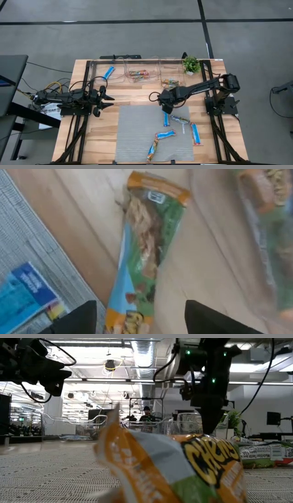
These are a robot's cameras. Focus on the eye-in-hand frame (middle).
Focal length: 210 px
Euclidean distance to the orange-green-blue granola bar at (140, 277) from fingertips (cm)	3.2
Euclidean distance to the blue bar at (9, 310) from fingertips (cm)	7.7
